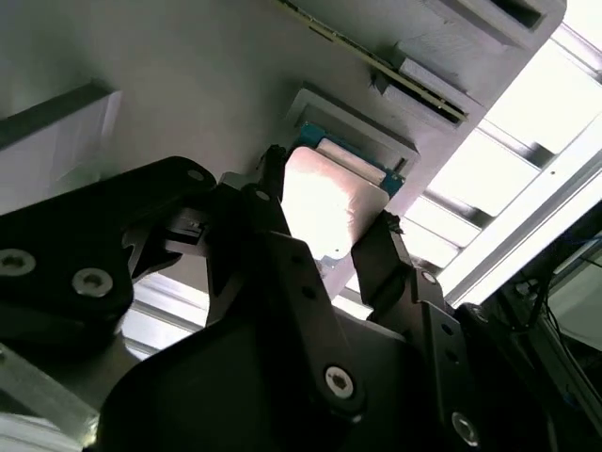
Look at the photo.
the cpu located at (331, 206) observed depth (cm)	14.6
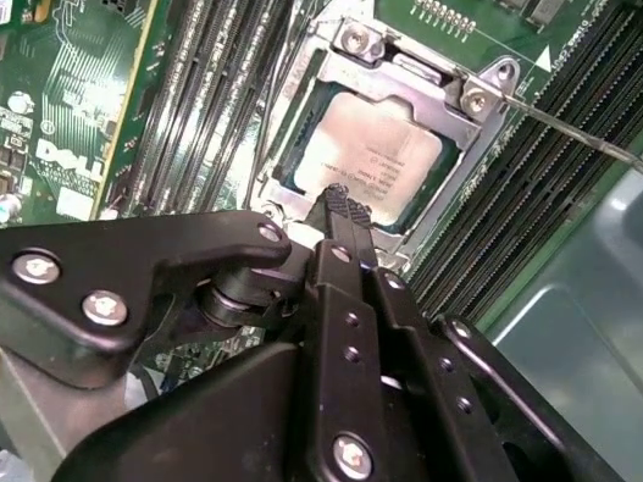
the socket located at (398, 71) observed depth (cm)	15.9
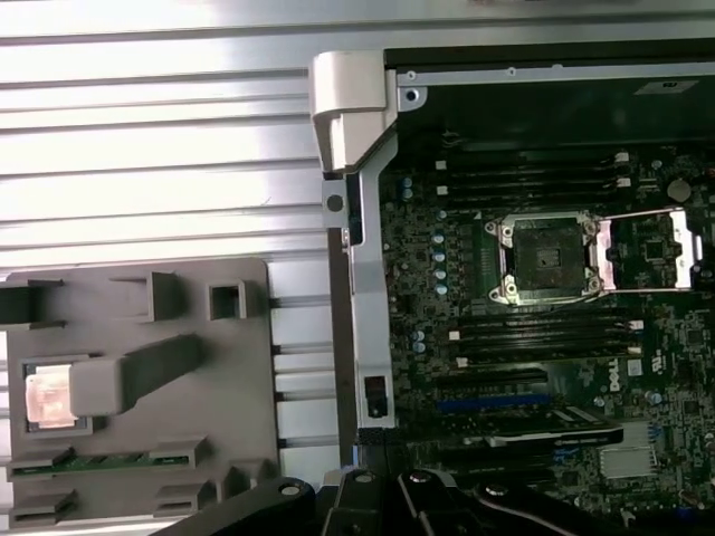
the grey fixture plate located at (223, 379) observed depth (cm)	37.1
